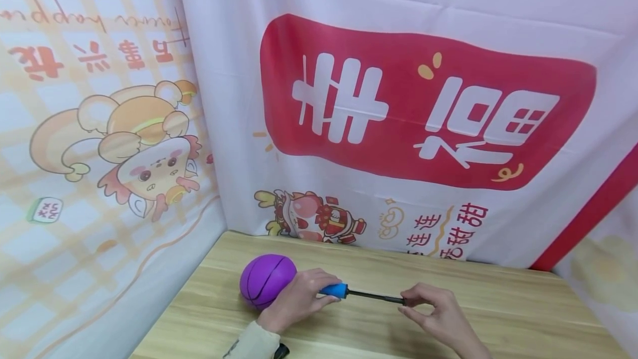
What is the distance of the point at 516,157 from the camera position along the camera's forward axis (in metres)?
0.531

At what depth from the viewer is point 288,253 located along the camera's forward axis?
724 mm

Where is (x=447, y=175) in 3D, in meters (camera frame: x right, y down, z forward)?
(0.309, -0.010, 0.575)

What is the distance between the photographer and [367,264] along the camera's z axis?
2.265ft

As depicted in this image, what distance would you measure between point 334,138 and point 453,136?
0.827 ft

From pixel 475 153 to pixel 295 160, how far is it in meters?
0.413

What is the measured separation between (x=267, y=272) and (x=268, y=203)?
0.855ft

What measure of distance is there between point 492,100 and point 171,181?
70.1 centimetres

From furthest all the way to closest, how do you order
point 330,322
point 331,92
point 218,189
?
point 218,189 → point 330,322 → point 331,92

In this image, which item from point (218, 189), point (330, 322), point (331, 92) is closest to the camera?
point (331, 92)

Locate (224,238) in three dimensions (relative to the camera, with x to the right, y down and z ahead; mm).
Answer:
(-302, 209, 779)

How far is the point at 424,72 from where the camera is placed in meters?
0.449

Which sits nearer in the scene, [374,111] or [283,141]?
[374,111]

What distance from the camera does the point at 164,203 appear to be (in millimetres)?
543

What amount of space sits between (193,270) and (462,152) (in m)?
0.767

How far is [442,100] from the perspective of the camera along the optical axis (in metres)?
0.473

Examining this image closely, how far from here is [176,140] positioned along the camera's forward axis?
1.729 feet

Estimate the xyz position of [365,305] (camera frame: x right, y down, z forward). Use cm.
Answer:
(11.0, 33.3, 57.8)

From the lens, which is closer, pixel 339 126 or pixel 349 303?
pixel 339 126

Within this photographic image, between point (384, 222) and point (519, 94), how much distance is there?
1.406ft

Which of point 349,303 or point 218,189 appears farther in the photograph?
point 218,189

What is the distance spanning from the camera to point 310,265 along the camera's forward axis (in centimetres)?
68.2

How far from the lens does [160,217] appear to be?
1.785 feet
